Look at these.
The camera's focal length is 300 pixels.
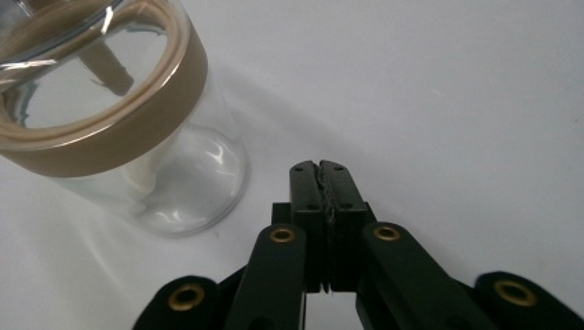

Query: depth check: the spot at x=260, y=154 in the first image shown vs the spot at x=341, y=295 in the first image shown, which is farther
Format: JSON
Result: {"value": "spot at x=260, y=154 in the first image shown"}
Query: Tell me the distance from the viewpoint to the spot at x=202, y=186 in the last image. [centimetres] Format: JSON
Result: {"value_cm": 17.6}
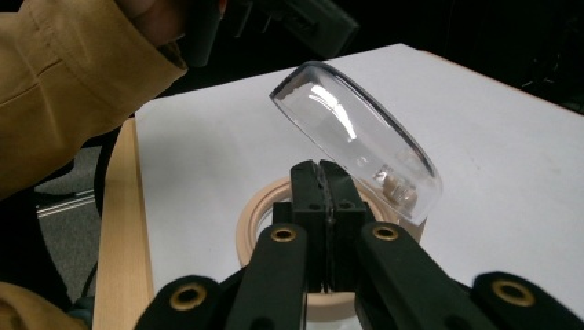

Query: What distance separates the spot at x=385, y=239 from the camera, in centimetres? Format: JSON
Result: {"value_cm": 6.7}
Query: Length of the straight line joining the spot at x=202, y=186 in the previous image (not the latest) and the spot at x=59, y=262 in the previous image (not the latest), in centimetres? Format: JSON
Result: {"value_cm": 8.6}
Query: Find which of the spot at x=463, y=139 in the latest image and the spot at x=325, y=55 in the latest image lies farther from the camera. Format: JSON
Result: {"value": "spot at x=463, y=139 in the latest image"}
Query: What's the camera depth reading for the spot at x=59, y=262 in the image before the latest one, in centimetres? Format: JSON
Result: {"value_cm": 16.2}
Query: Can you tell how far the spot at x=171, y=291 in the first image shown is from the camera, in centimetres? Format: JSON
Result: {"value_cm": 5.7}
